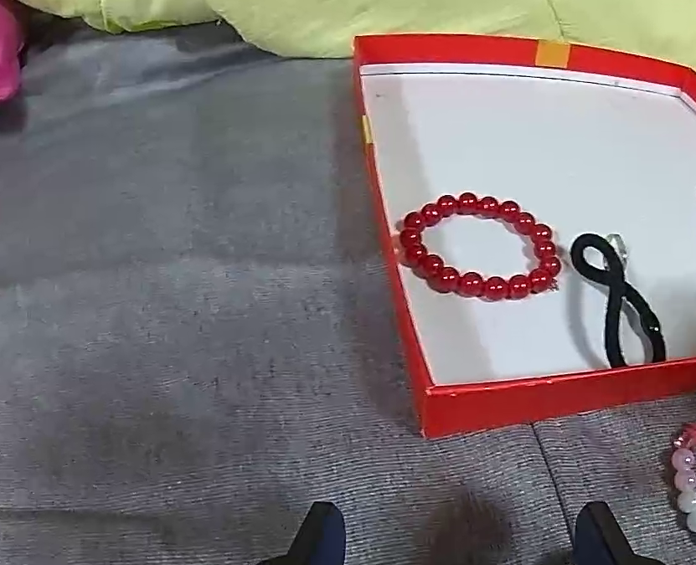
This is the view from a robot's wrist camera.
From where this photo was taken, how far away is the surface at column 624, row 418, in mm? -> about 158 millimetres
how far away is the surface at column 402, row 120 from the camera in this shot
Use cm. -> about 28.9 centimetres
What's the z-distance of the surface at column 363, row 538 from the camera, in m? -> about 0.138 metres
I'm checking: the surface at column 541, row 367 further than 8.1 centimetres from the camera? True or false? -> true
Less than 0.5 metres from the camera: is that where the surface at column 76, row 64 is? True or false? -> true
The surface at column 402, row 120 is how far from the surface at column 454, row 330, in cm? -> about 15.2 centimetres
